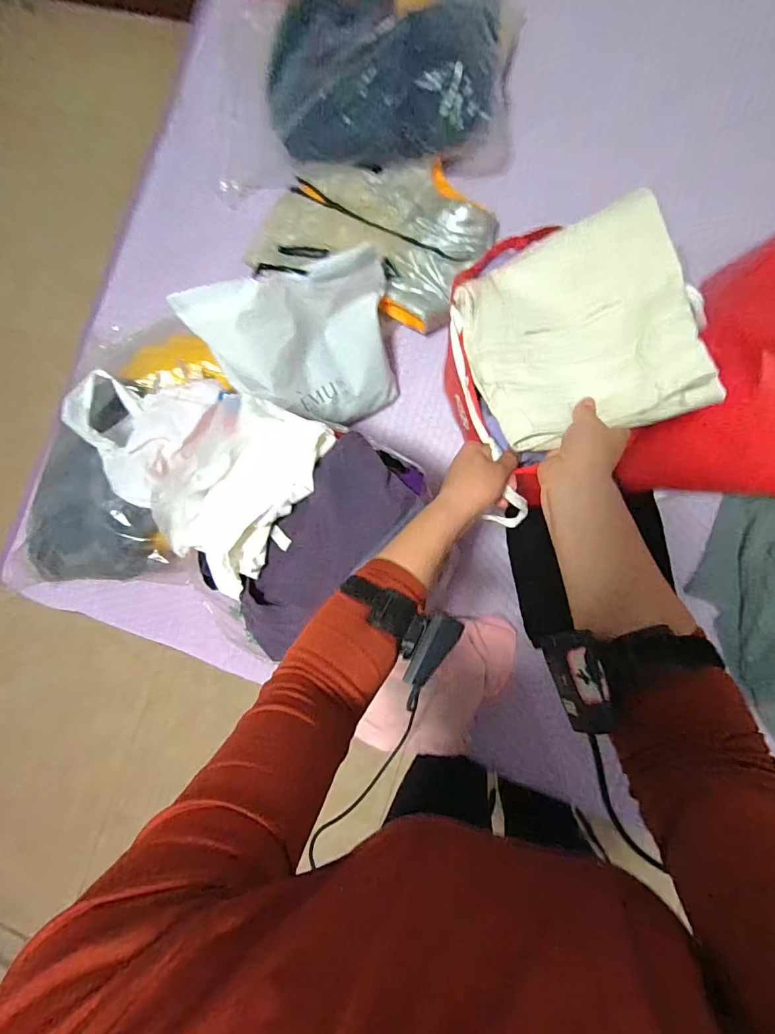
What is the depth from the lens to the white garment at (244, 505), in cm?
56.3
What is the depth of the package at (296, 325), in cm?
74.9
